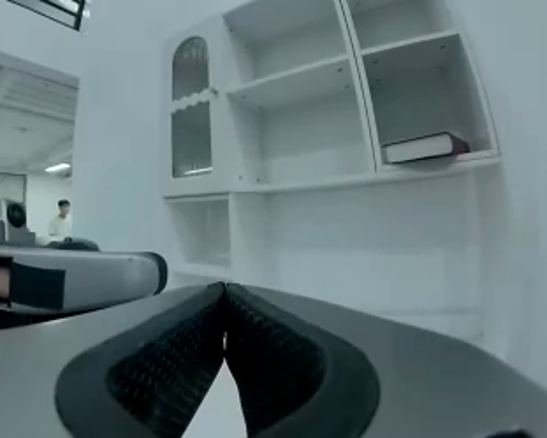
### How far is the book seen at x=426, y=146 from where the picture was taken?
about 56.2cm

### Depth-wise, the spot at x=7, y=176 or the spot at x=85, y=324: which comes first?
the spot at x=85, y=324

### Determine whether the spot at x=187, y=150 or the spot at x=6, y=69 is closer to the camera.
the spot at x=187, y=150

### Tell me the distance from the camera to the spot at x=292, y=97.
about 88.9cm

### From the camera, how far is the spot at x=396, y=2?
about 74.7cm

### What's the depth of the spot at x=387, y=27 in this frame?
about 78.2cm

